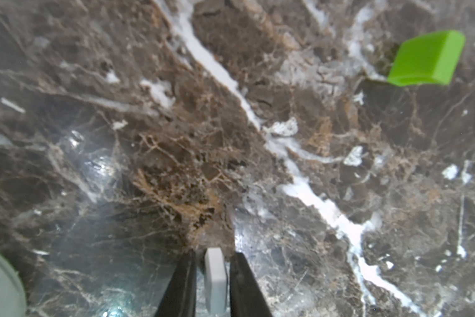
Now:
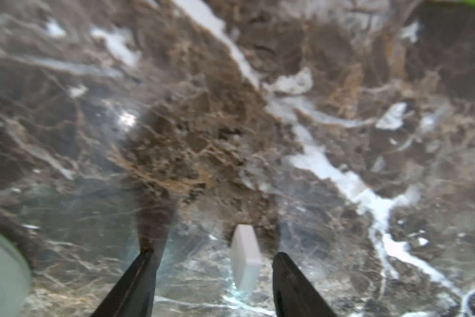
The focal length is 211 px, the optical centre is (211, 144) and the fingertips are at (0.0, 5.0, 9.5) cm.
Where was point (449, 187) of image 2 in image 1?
[401, 214]
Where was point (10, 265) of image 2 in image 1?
[11, 295]
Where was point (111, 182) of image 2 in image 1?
[131, 205]
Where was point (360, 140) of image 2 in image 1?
[333, 173]
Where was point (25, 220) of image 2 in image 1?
[37, 246]
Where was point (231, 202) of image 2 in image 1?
[235, 226]
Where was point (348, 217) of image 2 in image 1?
[329, 241]
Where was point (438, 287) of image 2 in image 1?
[409, 312]
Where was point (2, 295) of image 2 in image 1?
out of view
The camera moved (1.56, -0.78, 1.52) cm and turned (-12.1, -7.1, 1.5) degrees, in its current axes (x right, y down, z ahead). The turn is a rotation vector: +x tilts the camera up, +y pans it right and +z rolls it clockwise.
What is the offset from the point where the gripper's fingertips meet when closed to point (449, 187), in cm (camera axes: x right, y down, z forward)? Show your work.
Match in image 1: (401, 214)
Lens distortion: small, but non-square pixels can throw off triangulation
Depth by eye: about 8.9 cm
Right of the camera = (x - centre x) * depth / focal length = (449 - 211) * 8.9 / 211 = 10.0 cm
Down from the camera = (y - centre y) * depth / focal length = (187 - 144) * 8.9 / 211 = 1.8 cm
From the fingertips = (right, down, depth) - fingertips = (10.0, 1.8, 8.9) - (0.0, 5.0, 9.5) = (10.0, -3.2, -0.6) cm
Is that point where the fingertips would close? no
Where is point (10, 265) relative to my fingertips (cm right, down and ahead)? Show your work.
Match in image 1: (11, 295)
Lens distortion: small
With the camera's turn undone = (11, 295) rotated by (12.1, 7.1, -1.5) degrees = (76, 229)
Disparity in x = 76 - 10 = 66 px
Pixels from centre = 76 - 211 = -135 px
Depth = (focal length * move right - pixels from centre * move ahead) / disparity = (211 * 1.56 - (-135) * 1.52) / 66 = (329.16 - (-205.2)) / 66 = 534.36 / 66 = 8.1 cm
Right of the camera: about -7.7 cm
Down from the camera: about 4.3 cm
From the fingertips = (right, down, depth) - fingertips = (-7.7, 4.3, 8.1) - (0.0, 5.0, 9.5) = (-7.7, -0.7, -1.4) cm
Is that point where the fingertips would close? no
